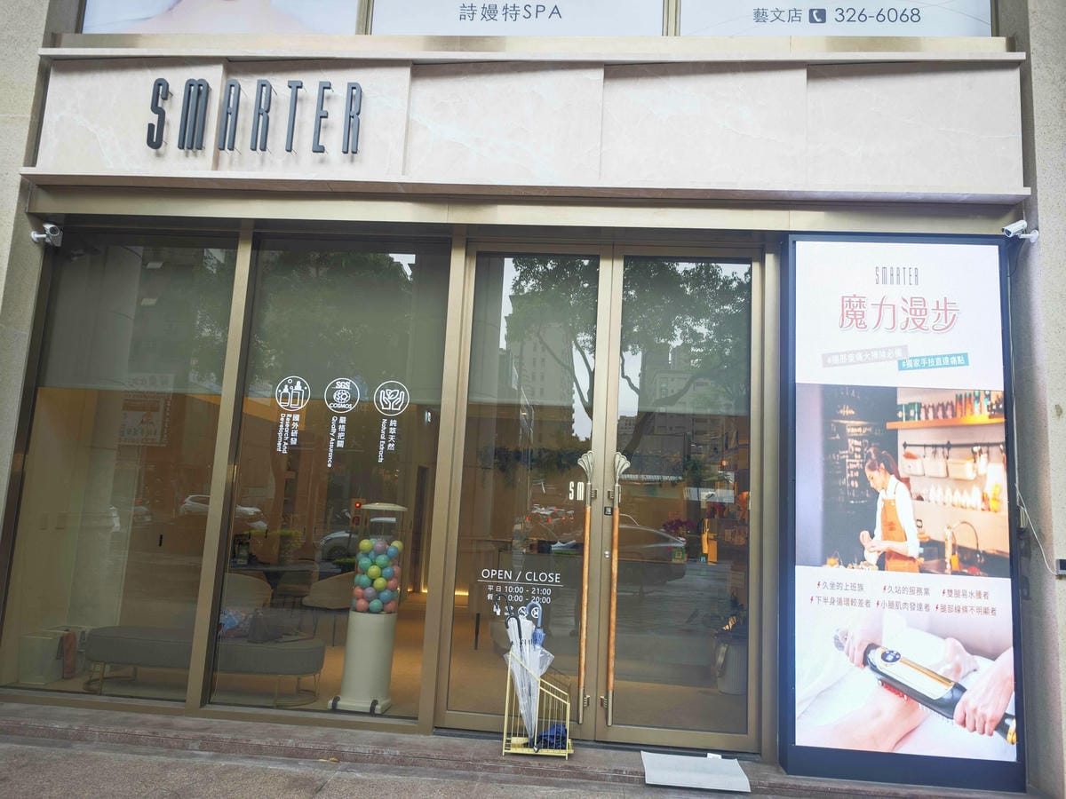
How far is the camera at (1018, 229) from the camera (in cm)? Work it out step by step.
Edge pixels: (1002, 228), (1038, 236)
True size ≈ 21.0 cm
Apparent size = sqrt((1038 - 1002)^2 + (236 - 228)^2) = 37 px
Focal length ≈ 710 px
Depth = focal length * true size / apparent size = 710 * 21.0 / 37 = 403.0 cm
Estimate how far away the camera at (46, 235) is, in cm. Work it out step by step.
Edge pixels: (30, 235), (63, 235)
True size ≈ 21.0 cm
Apparent size = 63 - 30 = 33 px
Depth = focal length * true size / apparent size = 710 * 21.0 / 33 = 451.8 cm
